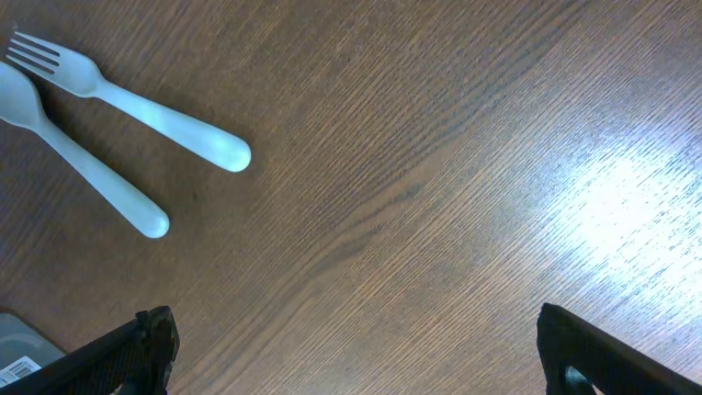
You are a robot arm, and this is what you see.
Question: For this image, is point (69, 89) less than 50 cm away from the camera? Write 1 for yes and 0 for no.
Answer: 1

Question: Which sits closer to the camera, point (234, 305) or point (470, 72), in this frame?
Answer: Point (470, 72)

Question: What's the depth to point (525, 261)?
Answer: 23.2 cm

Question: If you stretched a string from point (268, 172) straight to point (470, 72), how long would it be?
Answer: 14.0 cm

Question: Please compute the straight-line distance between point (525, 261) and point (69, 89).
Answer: 31.6 cm

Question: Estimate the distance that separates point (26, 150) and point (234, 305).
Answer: 17.8 cm

